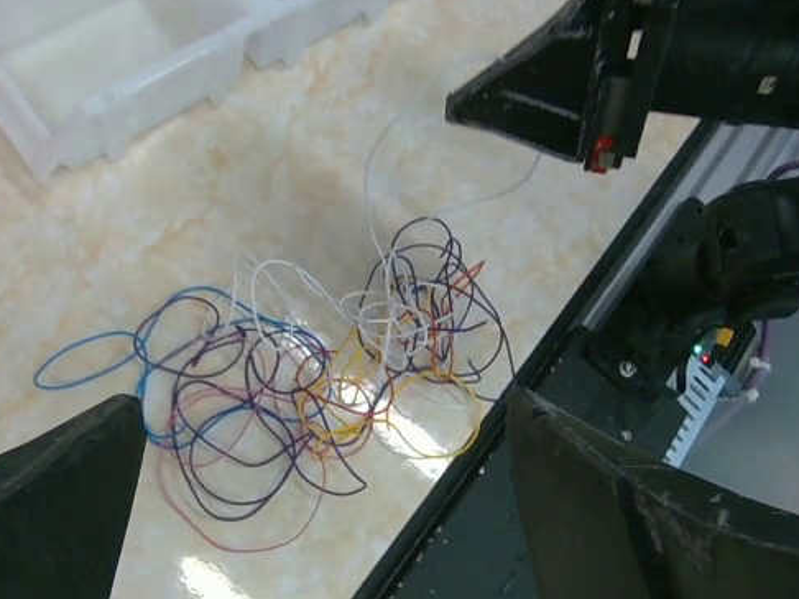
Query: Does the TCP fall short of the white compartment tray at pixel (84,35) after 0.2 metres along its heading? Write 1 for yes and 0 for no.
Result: 1
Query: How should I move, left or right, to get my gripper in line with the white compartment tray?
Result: left
